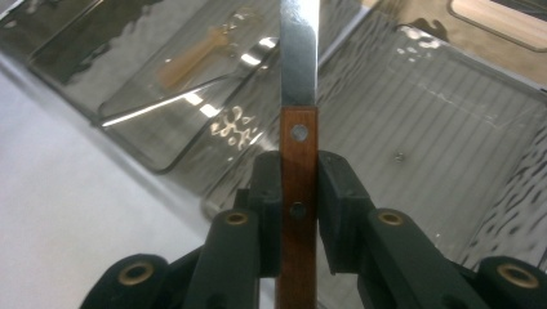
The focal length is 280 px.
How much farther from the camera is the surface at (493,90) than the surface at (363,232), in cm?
by 17.7 centimeters

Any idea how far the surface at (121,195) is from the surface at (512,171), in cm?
Just about 32.4 centimeters.

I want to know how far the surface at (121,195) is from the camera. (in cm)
The depth is 24.5 centimeters.

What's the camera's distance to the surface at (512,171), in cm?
I'd say 21.9 centimeters.

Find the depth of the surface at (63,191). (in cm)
About 25.2 centimeters.

